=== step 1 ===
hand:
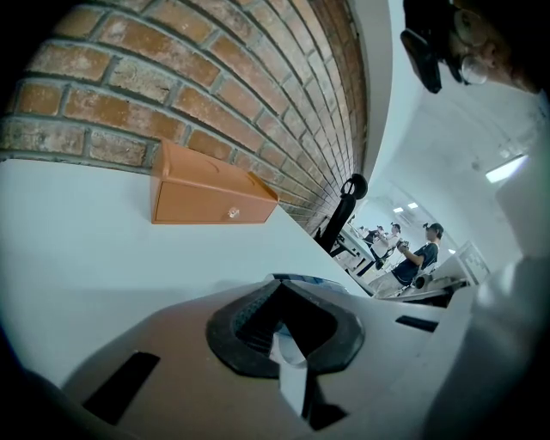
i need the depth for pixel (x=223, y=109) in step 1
About 20.3cm.
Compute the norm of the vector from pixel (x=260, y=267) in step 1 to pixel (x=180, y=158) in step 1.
About 21.8cm.
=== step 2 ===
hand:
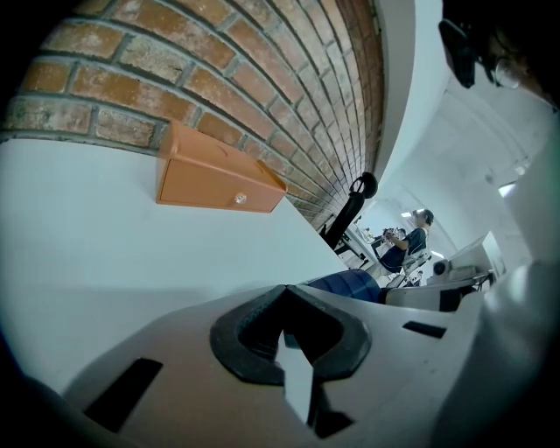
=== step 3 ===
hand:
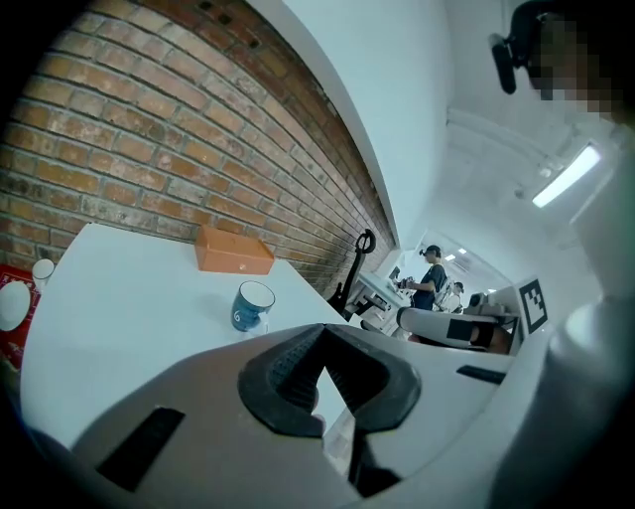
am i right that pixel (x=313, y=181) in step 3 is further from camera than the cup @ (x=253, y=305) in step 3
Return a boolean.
True
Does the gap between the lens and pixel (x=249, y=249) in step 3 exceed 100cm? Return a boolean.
False
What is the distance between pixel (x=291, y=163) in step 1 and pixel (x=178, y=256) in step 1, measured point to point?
About 45.6cm.
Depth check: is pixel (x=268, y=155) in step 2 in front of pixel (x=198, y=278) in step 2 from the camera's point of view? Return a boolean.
False
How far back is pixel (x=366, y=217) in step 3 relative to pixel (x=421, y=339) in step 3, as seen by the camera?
About 107.1cm.
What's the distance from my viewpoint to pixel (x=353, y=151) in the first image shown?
About 78.6cm.
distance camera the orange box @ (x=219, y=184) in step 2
About 17.4cm.
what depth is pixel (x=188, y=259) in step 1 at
About 13.5cm.
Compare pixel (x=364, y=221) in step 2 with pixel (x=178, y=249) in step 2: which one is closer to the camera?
Pixel (x=178, y=249) in step 2.
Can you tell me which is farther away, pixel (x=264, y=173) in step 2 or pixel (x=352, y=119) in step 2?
Pixel (x=352, y=119) in step 2.
